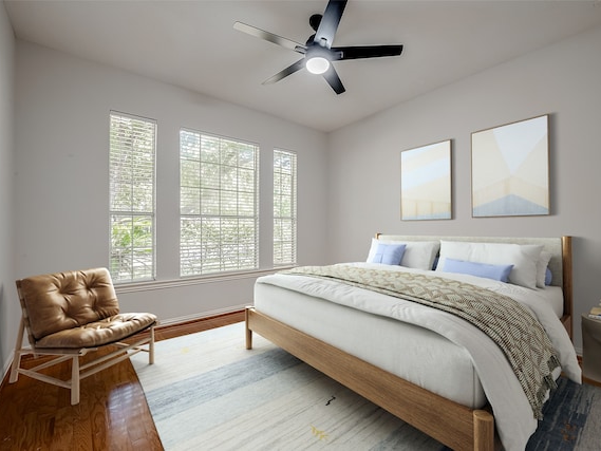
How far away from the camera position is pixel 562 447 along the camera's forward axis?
141cm

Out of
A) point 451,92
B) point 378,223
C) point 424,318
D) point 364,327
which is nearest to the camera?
point 424,318

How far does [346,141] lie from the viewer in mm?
4720

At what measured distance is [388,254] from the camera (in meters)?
3.31

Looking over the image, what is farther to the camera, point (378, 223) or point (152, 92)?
point (378, 223)

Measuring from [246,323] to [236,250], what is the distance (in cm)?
153

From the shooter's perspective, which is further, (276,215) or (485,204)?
(276,215)

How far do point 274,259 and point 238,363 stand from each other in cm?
213

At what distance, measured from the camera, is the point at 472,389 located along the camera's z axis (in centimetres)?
114

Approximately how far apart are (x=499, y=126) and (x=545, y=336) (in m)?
2.27

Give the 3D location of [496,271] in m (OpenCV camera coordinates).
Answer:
(1.66, 0.39, 2.34)

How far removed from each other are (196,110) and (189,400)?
3231 millimetres

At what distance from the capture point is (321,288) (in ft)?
6.64

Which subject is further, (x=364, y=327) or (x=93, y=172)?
(x=93, y=172)

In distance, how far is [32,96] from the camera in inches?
107

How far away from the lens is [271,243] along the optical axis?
4360 mm

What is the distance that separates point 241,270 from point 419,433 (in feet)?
9.72

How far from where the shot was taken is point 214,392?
6.49 ft

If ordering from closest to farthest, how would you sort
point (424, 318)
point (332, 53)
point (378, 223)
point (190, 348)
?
1. point (424, 318)
2. point (332, 53)
3. point (190, 348)
4. point (378, 223)

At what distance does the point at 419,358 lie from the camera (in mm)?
1328

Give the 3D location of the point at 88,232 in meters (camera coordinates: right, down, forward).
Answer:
(-2.18, 0.08, 2.97)

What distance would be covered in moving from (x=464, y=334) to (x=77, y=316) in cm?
268

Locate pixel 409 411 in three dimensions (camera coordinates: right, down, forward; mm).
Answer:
(522, 890, 1340)
